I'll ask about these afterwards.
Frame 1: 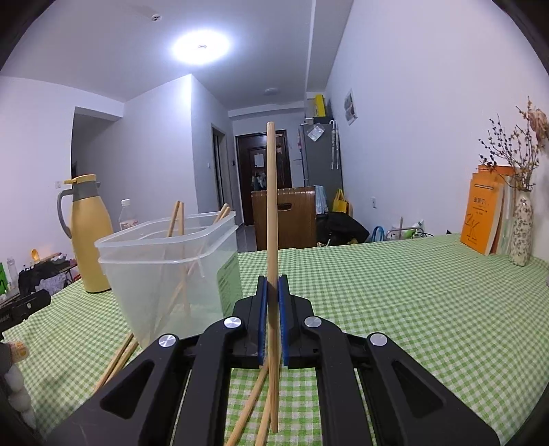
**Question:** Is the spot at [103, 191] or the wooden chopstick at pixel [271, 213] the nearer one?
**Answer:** wooden chopstick at pixel [271, 213]

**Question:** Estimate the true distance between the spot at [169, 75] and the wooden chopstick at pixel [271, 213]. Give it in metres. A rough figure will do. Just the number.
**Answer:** 3.4

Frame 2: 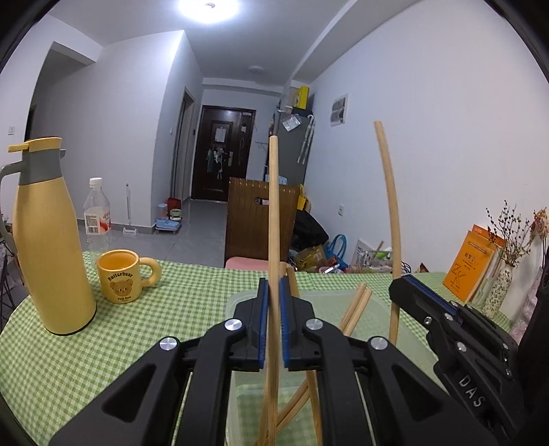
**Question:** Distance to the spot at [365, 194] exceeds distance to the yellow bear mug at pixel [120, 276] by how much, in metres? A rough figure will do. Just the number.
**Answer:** 1.2

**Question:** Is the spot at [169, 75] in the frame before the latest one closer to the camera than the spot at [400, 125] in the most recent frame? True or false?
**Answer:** false

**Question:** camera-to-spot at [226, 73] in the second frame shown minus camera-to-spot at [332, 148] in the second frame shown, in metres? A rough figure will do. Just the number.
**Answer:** 1.1

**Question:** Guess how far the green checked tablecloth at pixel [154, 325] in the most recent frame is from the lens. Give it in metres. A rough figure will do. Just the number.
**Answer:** 0.3

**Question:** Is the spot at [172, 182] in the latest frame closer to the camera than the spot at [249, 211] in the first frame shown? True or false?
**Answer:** true

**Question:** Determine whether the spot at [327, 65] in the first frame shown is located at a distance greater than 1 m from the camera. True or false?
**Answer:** true

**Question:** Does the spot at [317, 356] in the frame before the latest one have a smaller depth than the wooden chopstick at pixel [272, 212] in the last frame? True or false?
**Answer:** true

